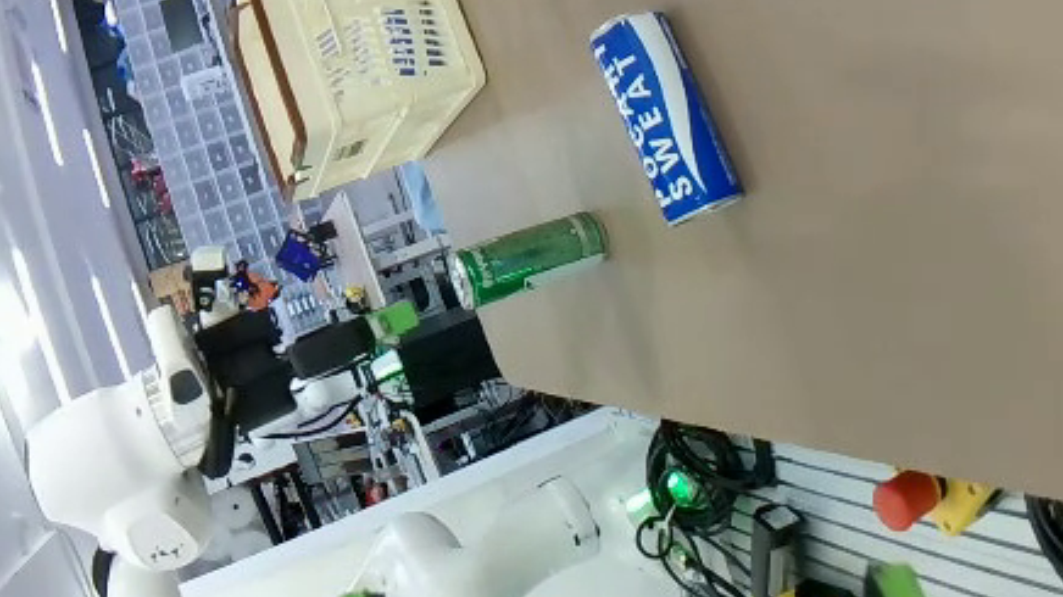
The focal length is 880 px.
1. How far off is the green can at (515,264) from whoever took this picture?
72.4 cm
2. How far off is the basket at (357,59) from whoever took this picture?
79.4 cm
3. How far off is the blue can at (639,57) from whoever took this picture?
51.1 cm
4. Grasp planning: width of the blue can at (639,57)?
5.1 cm
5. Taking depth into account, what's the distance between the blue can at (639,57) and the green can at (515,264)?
25.6 cm
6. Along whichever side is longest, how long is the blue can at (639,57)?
12.7 cm
